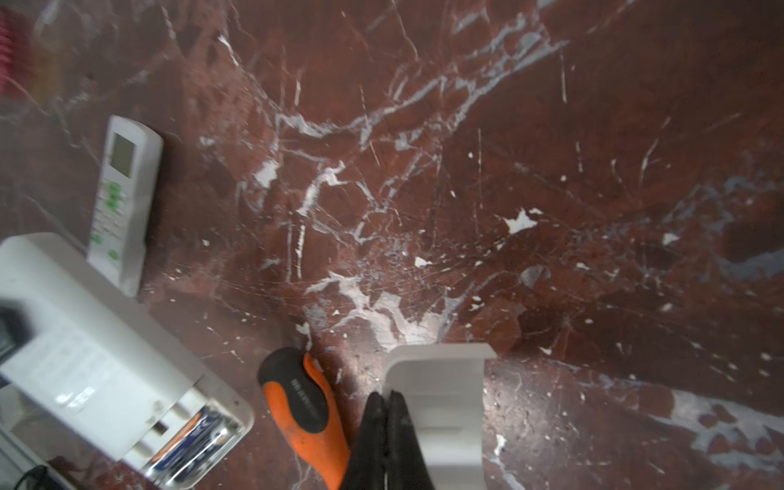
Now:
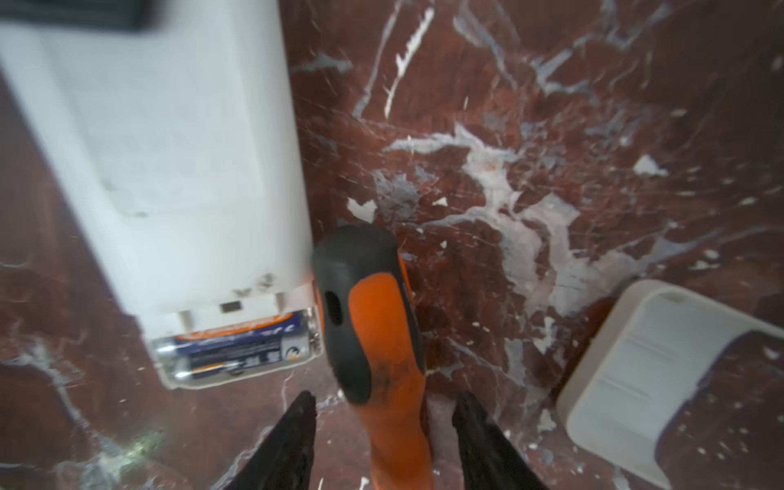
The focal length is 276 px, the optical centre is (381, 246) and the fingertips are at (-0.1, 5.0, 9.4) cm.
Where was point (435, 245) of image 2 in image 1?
[341, 337]
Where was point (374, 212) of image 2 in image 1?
[309, 328]
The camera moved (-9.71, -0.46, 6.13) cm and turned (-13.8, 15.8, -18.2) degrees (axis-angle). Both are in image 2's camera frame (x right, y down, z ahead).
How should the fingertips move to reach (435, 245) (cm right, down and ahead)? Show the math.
Same point in image 1: (341, 337)
Lens distortion: small
Without the rotation = (341, 337) rotated by (13.8, -15.8, 18.2) degrees = (244, 243)
Parallax in x = 244 - 435 = -191 px
Pixels from centre = 244 - 381 = -137 px
Depth = (focal length · move right - pixels from centre · move ahead) / parallax = (276 · (-9.71) - (-137) · 6.13) / (-191) = (-2679.96 - (-839.81)) / (-191) = -1840.15 / (-191) = 9.6 cm
Right of the camera = (x - centre x) · depth / focal length = (435 - 381) · 9.6 / 276 = 1.9 cm
Down from the camera = (y - centre y) · depth / focal length = (245 - 246) · 9.6 / 276 = 0.0 cm
Offset = (right, down, depth) - fingertips = (1.9, 0.0, 9.6) - (-0.1, 5.0, 9.4) = (2.0, -5.0, 0.2) cm
Would closing now pinch that exact spot? no
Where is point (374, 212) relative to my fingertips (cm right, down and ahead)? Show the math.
Same point in image 1: (309, 328)
Lens distortion: small
Without the rotation = (309, 328) rotated by (13.8, -15.8, 18.2) degrees = (210, 224)
Parallax in x = 210 - 374 = -164 px
Pixels from centre = 210 - 381 = -171 px
Depth = (focal length · move right - pixels from centre · move ahead) / parallax = (276 · (-9.71) - (-171) · 6.13) / (-164) = (-2679.96 - (-1048.23)) / (-164) = -1631.73 / (-164) = 9.9 cm
Right of the camera = (x - centre x) · depth / focal length = (374 - 381) · 9.9 / 276 = -0.3 cm
Down from the camera = (y - centre y) · depth / focal length = (212 - 246) · 9.9 / 276 = -1.2 cm
Offset = (right, down, depth) - fingertips = (-0.3, -1.2, 9.9) - (-0.1, 5.0, 9.4) = (-0.2, -6.2, 0.5) cm
Would closing now pinch that exact spot? no
